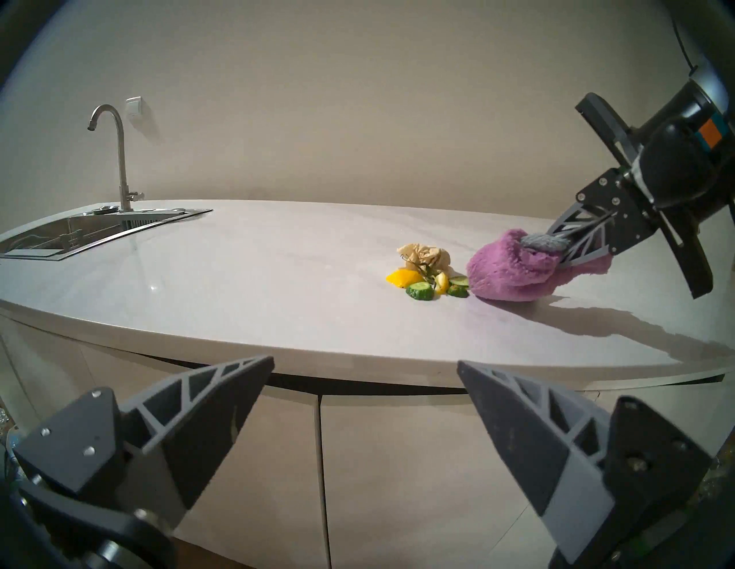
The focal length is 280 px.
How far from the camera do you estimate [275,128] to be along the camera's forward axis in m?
0.98

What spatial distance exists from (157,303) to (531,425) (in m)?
0.27

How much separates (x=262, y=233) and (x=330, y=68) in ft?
2.60

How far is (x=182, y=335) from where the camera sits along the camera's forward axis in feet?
0.58

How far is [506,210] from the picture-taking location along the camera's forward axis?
1085mm

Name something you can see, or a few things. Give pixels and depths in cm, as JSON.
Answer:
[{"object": "beige paper wad", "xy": [423, 254], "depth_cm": 29.6}, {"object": "cloth", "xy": [513, 274], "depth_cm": 21.3}]

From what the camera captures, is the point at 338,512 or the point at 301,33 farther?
the point at 301,33

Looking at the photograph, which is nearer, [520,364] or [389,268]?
[520,364]

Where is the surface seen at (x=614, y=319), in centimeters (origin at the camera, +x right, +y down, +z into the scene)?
(23.6, 3.4, 23.1)

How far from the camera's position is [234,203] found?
849 millimetres

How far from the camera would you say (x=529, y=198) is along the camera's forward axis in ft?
3.49

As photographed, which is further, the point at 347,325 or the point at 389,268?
the point at 389,268

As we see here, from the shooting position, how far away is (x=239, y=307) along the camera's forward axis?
0.22 meters

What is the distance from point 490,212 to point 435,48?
2.088 ft

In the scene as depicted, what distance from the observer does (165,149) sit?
1.00 metres

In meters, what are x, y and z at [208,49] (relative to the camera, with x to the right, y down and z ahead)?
(-0.583, -0.872, 0.856)

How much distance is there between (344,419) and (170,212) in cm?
72.4

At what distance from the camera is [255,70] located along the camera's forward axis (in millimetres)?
897
